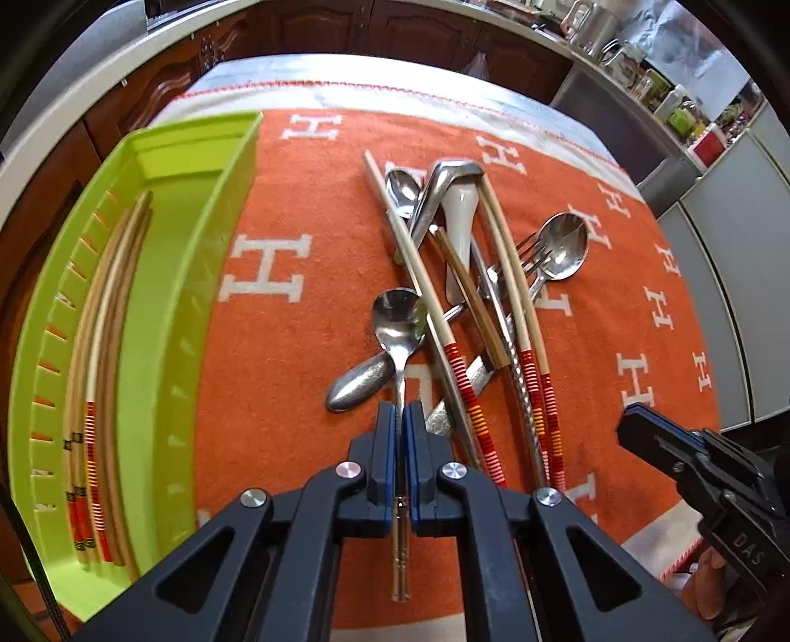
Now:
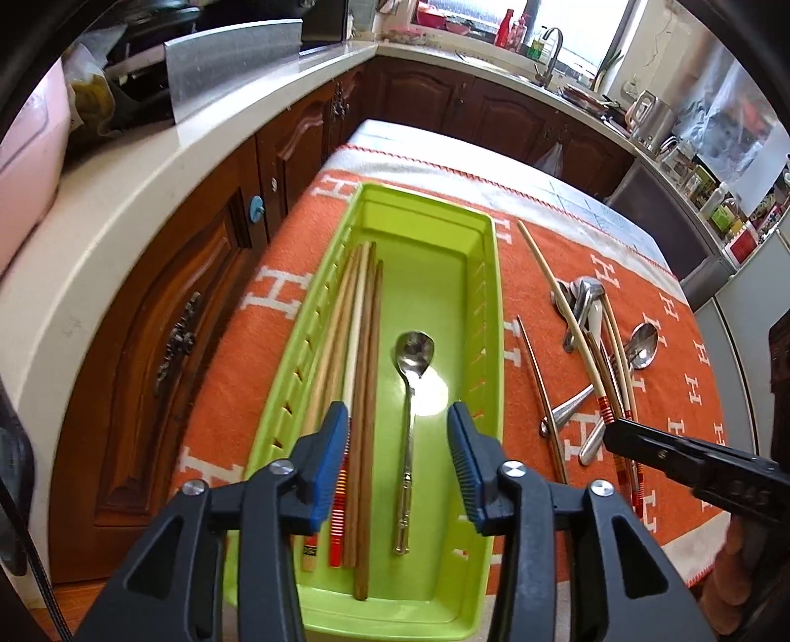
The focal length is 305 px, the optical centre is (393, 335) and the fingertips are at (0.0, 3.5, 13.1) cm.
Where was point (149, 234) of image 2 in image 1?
out of view
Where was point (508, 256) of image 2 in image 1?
[322, 154]
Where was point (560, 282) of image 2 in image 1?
[394, 168]
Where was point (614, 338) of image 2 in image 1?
[500, 235]
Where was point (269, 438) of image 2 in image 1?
[24, 433]
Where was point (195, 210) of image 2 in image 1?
[26, 224]
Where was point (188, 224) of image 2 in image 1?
[22, 239]
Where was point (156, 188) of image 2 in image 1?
out of view
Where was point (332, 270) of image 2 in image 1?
[77, 244]
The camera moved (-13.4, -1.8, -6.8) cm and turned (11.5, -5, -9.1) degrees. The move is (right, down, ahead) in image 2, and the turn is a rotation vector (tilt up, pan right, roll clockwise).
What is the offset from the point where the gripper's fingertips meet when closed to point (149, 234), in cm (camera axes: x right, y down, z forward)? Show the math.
Same point in image 1: out of view, so can't triangulate
Depth ≈ 14.8 cm
Right of the camera ≈ -16.4 cm
Down from the camera ≈ -6.8 cm
From the fingertips = (right, down, depth) − fingertips = (-16.4, -6.8, 14.8) − (0.0, 3.5, 13.1) = (-16.4, -10.3, 1.7) cm
Between the fingers? no
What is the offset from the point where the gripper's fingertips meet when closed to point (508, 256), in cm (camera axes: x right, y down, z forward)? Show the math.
Same point in image 1: (322, 154)
Lens distortion: too large to triangulate
Depth ≈ 29.1 cm
Right of the camera ≈ 11.9 cm
Down from the camera ≈ -8.2 cm
From the fingertips = (right, down, depth) − fingertips = (11.9, -8.2, 29.1) − (0.0, 3.5, 13.1) = (11.9, -11.7, 16.0) cm
Between the fingers? no
